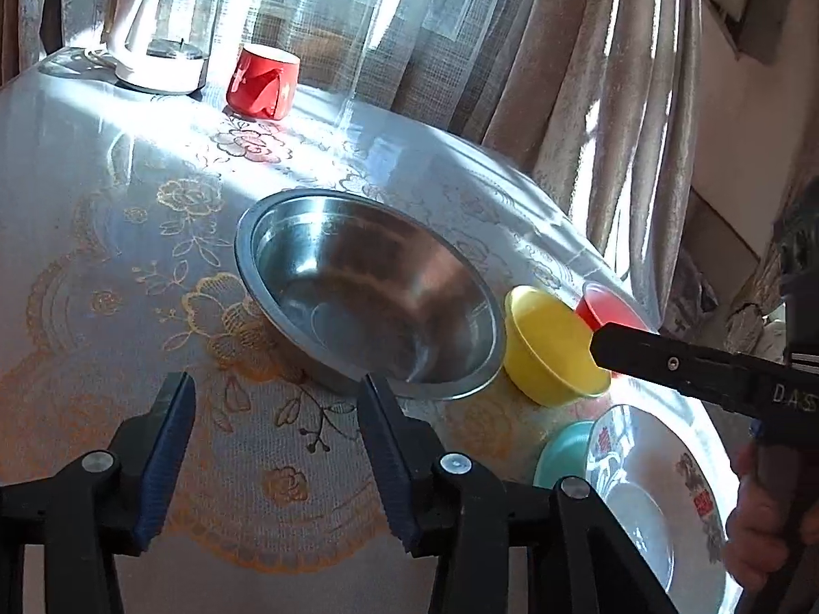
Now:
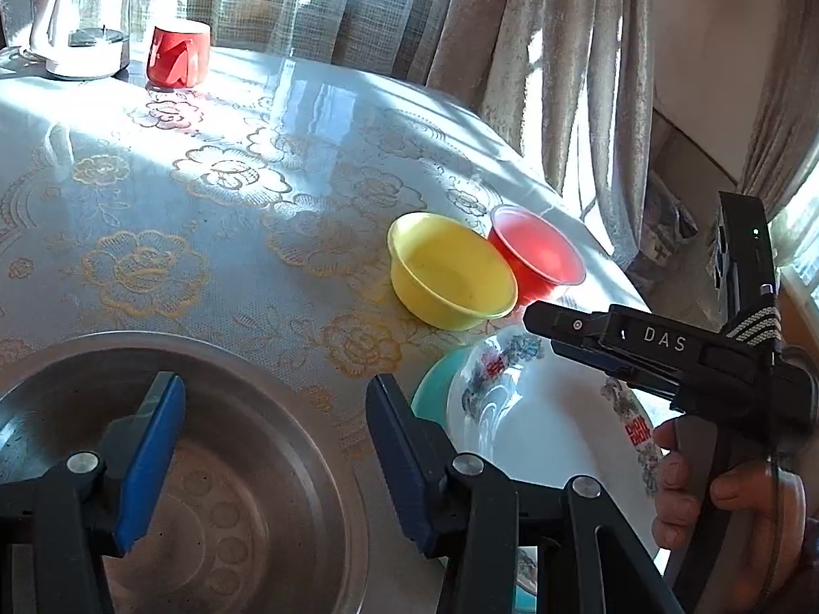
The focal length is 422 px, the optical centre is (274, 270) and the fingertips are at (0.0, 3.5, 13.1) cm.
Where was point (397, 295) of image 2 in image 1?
[506, 369]
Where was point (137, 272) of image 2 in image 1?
[249, 325]
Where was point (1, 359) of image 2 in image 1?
[86, 419]
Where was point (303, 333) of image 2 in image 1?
[428, 407]
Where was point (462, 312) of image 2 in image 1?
[567, 387]
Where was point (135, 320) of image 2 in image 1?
[253, 382]
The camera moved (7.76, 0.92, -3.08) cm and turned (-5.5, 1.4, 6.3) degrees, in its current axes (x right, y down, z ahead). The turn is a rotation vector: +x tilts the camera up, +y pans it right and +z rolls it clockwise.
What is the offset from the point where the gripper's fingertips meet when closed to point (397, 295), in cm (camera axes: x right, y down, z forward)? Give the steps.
In image 1: (506, 369)
Lens distortion: too large to triangulate
Depth ≈ 32.4 cm
Right of the camera ≈ 9.8 cm
Down from the camera ≈ 2.0 cm
Offset = (right, down, depth) - fingertips = (9.8, 2.0, 32.4) - (0.0, 3.5, 13.1) = (9.8, -1.5, 19.3) cm
Between the fingers? no
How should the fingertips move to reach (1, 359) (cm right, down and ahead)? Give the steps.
In image 1: (86, 419)
Lens distortion: too large to triangulate
Depth ≈ 21.1 cm
Right of the camera ≈ -16.4 cm
Down from the camera ≈ 5.3 cm
Offset = (right, down, depth) - fingertips = (-16.4, 5.3, 21.1) - (0.0, 3.5, 13.1) = (-16.4, 1.8, 8.0) cm
Between the fingers? no
